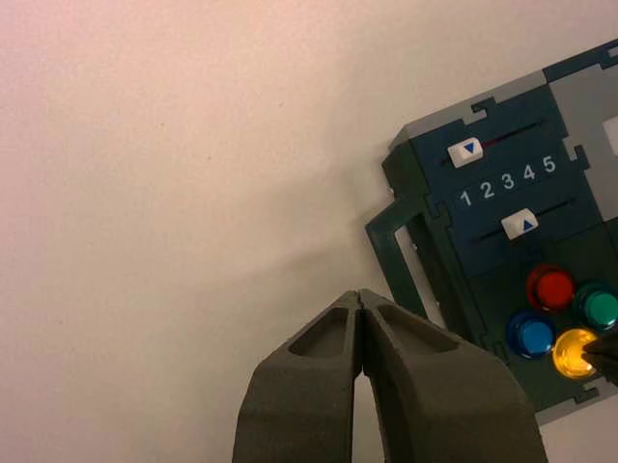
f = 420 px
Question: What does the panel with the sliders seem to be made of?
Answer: Plastic

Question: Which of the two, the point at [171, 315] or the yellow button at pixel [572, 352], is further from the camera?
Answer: The point at [171, 315]

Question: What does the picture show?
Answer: A dark gripper hovers over a pale surface beside a dark green and grey panel with colored round buttons, two sliders and the numbers 1 to 5.

